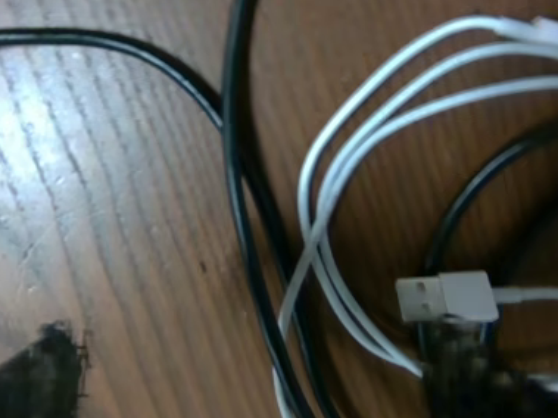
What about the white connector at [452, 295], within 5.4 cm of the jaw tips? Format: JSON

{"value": false}

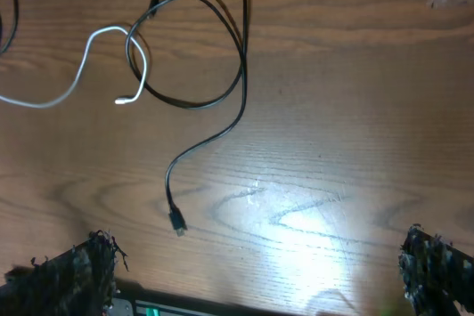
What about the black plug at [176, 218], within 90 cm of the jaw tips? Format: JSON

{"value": true}

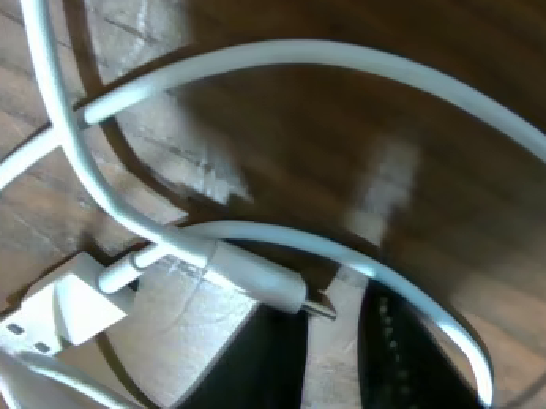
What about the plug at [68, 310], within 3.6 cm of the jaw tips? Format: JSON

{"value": false}

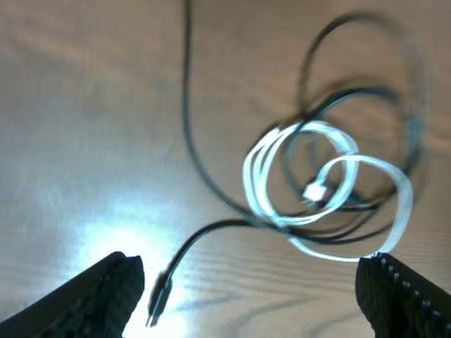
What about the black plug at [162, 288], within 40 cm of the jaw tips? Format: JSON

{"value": true}

